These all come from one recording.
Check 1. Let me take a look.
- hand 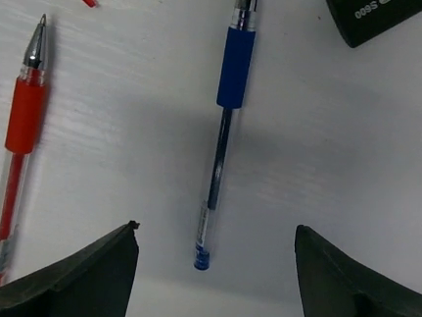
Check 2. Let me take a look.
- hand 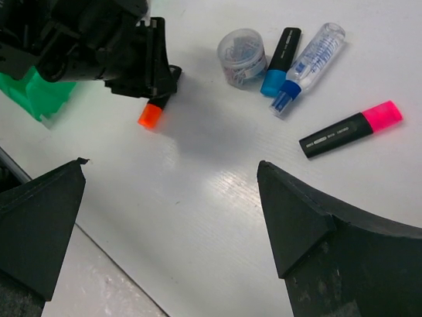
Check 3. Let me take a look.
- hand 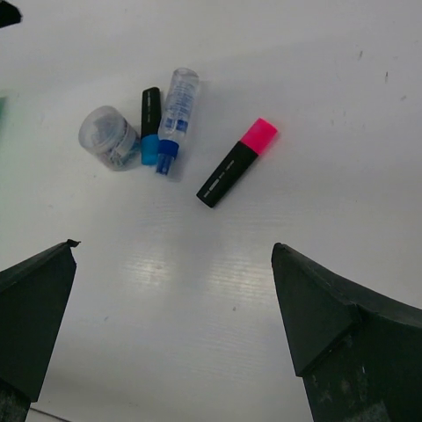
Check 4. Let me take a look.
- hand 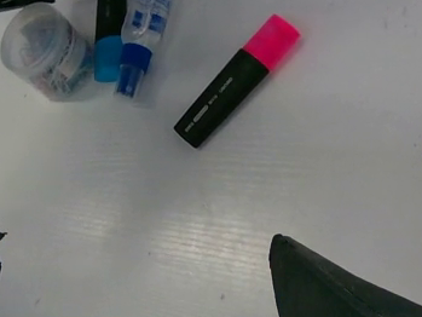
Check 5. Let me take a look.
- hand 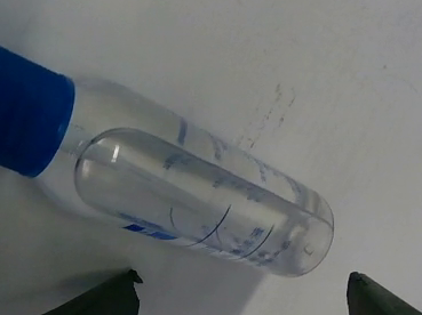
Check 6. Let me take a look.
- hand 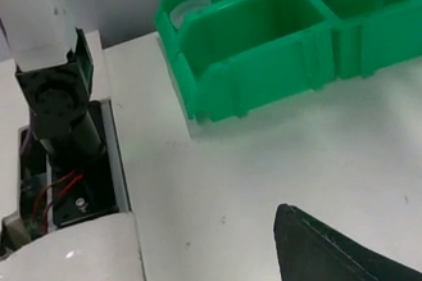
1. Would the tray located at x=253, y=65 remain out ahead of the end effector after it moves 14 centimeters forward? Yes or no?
yes
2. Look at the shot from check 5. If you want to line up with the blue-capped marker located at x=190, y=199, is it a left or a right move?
left
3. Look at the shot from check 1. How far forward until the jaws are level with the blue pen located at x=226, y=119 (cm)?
4.1
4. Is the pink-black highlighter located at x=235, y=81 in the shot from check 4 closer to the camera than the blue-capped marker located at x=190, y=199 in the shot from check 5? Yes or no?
no
